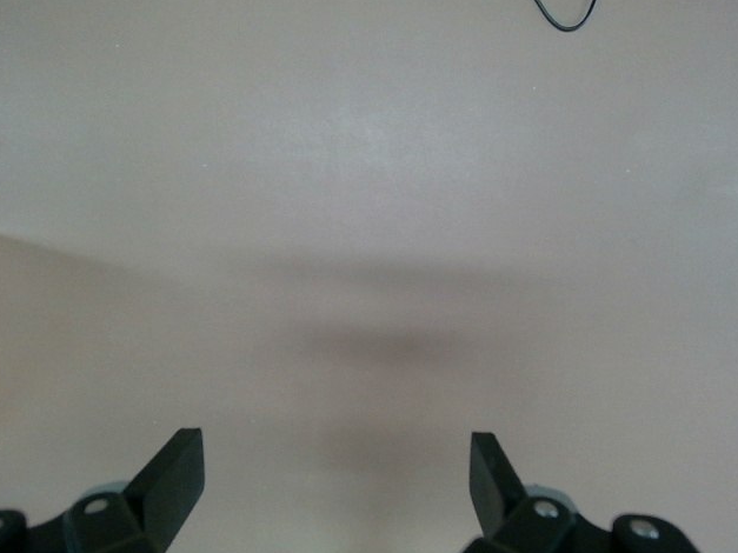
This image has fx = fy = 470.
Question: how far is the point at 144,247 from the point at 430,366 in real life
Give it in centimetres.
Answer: Straight line: 38 centimetres.

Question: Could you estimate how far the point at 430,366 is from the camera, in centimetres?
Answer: Maybe 59 centimetres.

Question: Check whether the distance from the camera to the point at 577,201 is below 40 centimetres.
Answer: No.

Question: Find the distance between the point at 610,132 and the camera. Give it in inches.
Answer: Close to 21 inches.

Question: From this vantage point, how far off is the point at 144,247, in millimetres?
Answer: Maybe 563 millimetres.

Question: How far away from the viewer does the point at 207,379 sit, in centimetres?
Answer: Depth: 60 centimetres.

